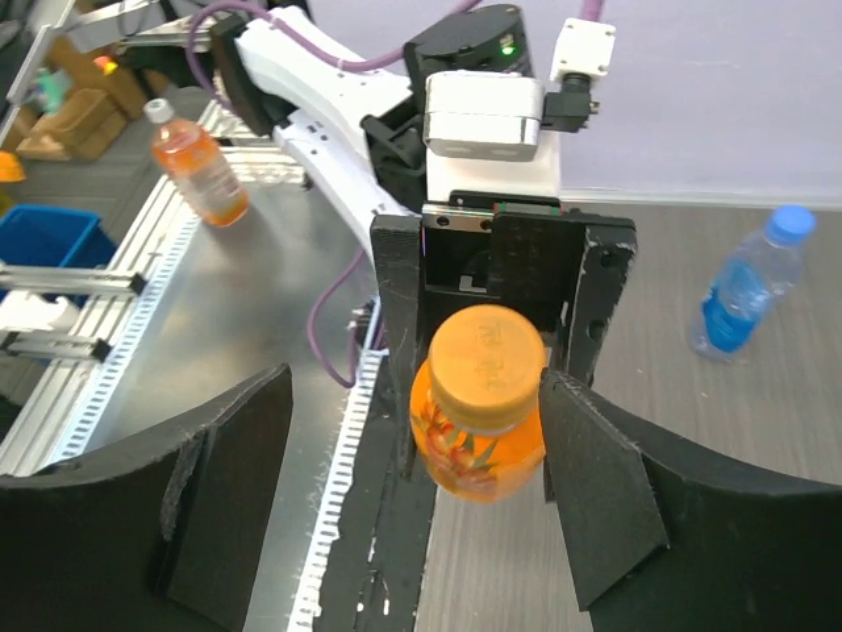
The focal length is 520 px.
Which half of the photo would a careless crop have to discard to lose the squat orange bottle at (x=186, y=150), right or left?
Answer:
Left.
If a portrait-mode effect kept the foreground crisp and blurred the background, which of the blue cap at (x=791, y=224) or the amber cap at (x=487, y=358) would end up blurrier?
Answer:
The blue cap.
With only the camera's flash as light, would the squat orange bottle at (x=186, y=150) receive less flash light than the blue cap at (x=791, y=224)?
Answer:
Yes.
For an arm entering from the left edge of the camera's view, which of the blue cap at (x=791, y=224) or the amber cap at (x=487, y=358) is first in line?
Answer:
The amber cap.
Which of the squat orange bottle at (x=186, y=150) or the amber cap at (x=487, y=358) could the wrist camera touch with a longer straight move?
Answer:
The squat orange bottle.
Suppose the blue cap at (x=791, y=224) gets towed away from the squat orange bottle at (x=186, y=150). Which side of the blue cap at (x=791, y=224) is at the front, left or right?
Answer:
Right.
